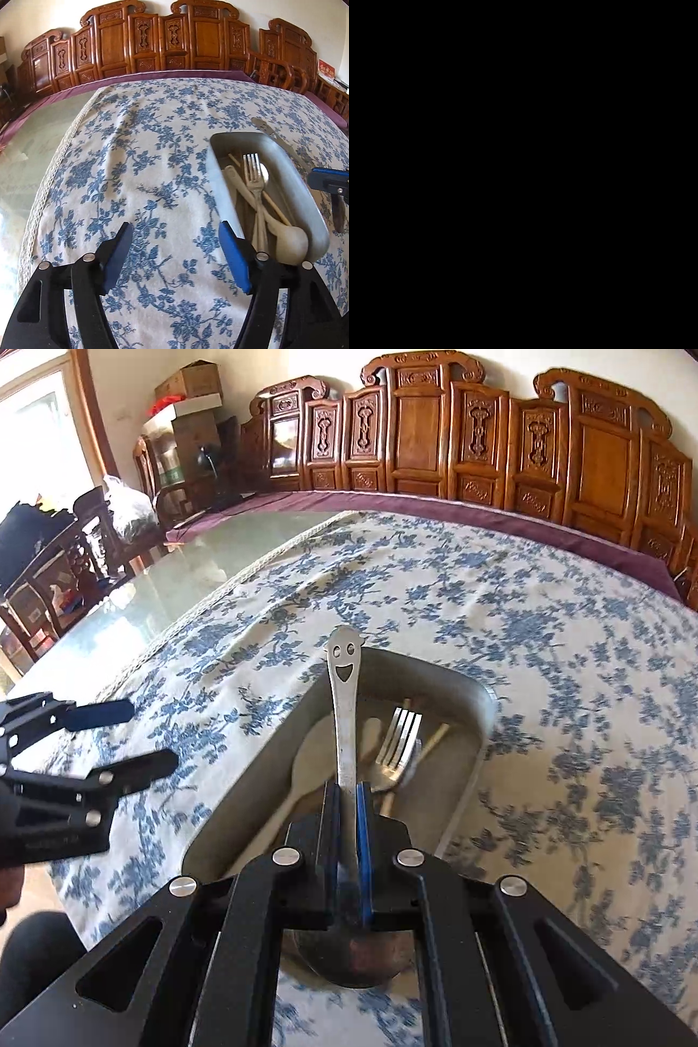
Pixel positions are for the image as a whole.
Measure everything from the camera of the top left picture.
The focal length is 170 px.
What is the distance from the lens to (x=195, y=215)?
0.693ft

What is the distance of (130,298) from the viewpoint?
0.466 ft

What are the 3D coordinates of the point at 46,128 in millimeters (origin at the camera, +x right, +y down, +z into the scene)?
(-402, -149, 392)

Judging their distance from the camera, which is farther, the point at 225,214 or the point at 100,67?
the point at 100,67

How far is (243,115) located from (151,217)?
1.113 ft

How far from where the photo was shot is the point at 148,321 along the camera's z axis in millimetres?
124

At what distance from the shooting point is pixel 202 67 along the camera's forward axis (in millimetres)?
1057

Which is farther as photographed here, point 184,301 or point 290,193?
point 290,193

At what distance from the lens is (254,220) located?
19.8 cm

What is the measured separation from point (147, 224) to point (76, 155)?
21.7cm

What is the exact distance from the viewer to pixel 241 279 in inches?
2.61

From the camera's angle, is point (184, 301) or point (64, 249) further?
point (64, 249)

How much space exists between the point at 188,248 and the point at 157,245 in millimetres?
37

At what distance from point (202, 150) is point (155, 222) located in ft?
0.516

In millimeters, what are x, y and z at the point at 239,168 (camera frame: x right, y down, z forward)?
(107, -10, 257)

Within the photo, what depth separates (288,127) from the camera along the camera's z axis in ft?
1.168

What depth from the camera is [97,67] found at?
98.7cm
